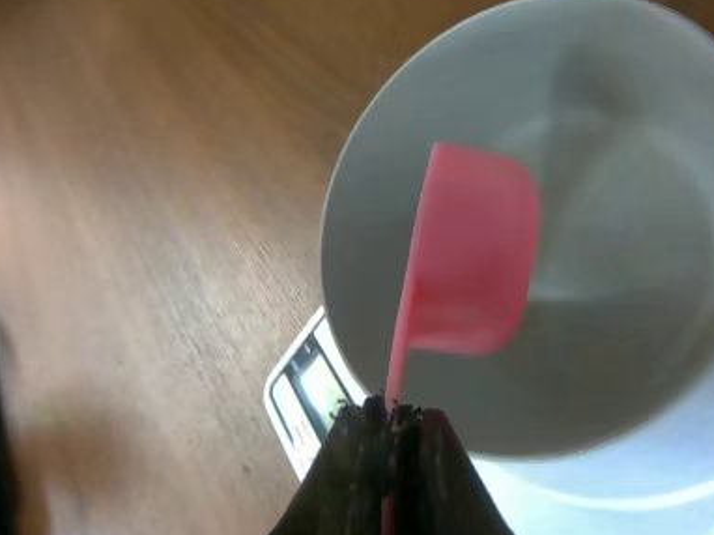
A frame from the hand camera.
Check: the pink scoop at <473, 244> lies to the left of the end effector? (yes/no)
No

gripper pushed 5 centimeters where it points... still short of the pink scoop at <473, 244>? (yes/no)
No

